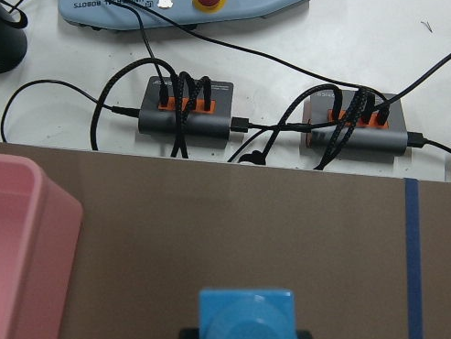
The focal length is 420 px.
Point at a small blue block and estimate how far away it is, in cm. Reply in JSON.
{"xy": [246, 315], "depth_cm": 13.4}
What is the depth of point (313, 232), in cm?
31.8
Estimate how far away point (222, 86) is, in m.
0.457
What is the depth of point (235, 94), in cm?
47.4
